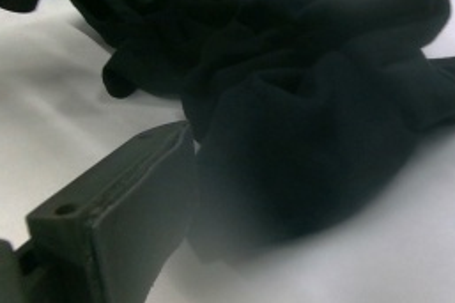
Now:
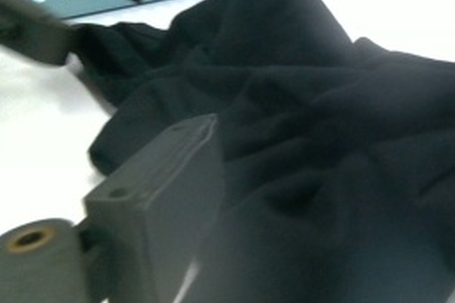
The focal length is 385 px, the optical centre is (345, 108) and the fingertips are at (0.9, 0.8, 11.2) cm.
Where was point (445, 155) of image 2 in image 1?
[401, 41]
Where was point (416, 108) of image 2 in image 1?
[375, 12]
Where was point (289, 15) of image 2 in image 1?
out of view
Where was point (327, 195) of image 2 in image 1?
[309, 78]
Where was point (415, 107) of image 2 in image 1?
[374, 11]
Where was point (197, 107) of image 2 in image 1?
[194, 35]
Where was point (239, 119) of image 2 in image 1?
[233, 37]
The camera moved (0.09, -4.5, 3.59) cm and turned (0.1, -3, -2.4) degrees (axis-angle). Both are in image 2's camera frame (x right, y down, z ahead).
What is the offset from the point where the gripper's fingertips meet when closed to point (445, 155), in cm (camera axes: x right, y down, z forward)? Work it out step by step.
Same point in image 1: (401, 41)
Lens distortion: small
With the camera's turn undone = (401, 41) rotated by (-0.1, 3, 2.4) degrees = (425, 44)
Shift in y = 44 - 155 = -111 px
Pixels from centre = 44 - 108 = -64 px
Depth = (focal length * move down - pixels from centre * move ahead) / shift = (385 * (-4.5) - (-64) * 3.59) / (-111) = (-1732.5 - (-229.76)) / (-111) = -1502.74 / (-111) = 13.5 cm
Right of the camera = (x - centre x) * depth / focal length = (445 - 345) * 13.5 / 385 = 3.5 cm
Down from the camera = (y - centre y) * depth / focal length = (155 - 108) * 13.5 / 385 = 1.6 cm
Offset = (right, down, depth) - fingertips = (3.5, 1.6, 13.5) - (0.9, 0.8, 11.2) = (2.6, 0.8, 2.3) cm
Between the fingers? no
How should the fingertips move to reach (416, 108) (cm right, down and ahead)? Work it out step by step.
Same point in image 1: (375, 12)
Lens distortion: small
With the camera's turn undone = (375, 12) rotated by (-0.1, 3, 2.4) degrees = (399, 14)
Shift in y = 14 - 108 = -94 px
Pixels from centre = 14 - 108 = -94 px
Depth = (focal length * move down - pixels from centre * move ahead) / shift = (385 * (-4.5) - (-94) * 3.59) / (-94) = (-1732.5 - (-337.46)) / (-94) = -1395.04 / (-94) = 14.8 cm
Right of the camera = (x - centre x) * depth / focal length = (416 - 345) * 14.8 / 385 = 2.7 cm
Down from the camera = (y - centre y) * depth / focal length = (108 - 108) * 14.8 / 385 = 0.0 cm
Offset = (right, down, depth) - fingertips = (2.7, 0.0, 14.8) - (0.9, 0.8, 11.2) = (1.8, -0.8, 3.6) cm
Between the fingers? no
